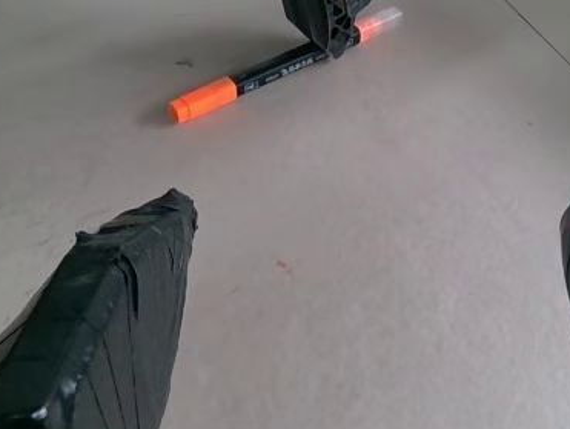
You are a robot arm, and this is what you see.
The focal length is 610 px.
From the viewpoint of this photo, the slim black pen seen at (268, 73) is 28.2 cm away.
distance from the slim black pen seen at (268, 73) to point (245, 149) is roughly 4.1 cm
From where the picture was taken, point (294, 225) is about 25.3 cm away.
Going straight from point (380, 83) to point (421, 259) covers 9.7 cm.
